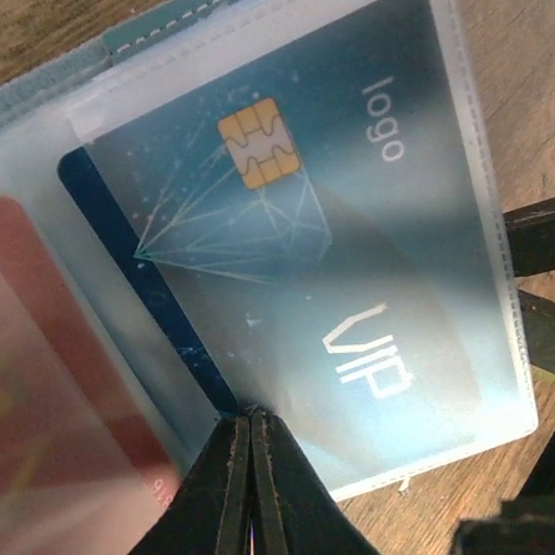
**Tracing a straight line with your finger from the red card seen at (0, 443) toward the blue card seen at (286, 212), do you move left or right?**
right

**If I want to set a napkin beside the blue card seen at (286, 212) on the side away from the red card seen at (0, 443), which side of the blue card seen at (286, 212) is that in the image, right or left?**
right

